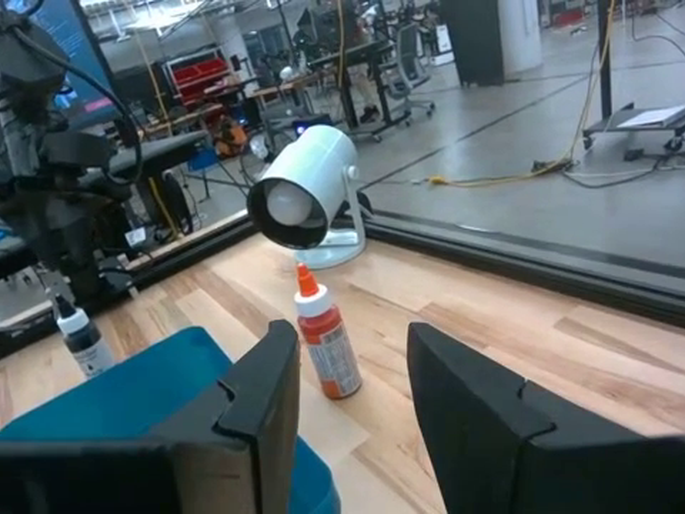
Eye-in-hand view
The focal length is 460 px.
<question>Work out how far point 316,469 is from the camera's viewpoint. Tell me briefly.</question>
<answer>26.8 cm.</answer>
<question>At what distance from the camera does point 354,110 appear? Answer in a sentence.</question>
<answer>I'd estimate 446.0 cm.</answer>
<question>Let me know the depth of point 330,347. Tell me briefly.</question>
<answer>Somewhere near 36.8 cm.</answer>
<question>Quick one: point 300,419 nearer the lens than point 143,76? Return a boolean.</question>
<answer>True</answer>
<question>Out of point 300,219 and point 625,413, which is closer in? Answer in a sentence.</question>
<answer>The nearer one is point 625,413.</answer>
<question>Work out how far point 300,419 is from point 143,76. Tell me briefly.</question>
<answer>Looks like 406.6 cm.</answer>
